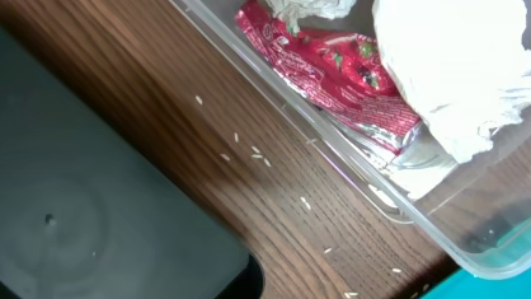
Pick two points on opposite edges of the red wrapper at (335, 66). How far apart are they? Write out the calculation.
Physical span ≈ 12.0 cm
Edge pixels: (245, 4), (419, 123)
Span in the image = √((419 - 245)² + (123 - 4)²) = 211 px
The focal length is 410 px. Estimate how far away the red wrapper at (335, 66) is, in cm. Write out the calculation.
Depth = focal length · physical span / span in the image = 410 · 12.0 / 211 = 23.3 cm
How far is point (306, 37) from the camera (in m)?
0.23
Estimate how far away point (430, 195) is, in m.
0.28
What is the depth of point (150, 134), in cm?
28.0
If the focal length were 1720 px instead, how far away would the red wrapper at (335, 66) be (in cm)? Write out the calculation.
Depth = focal length · physical span / span in the image = 1720 · 12.0 / 211 = 97.8 cm
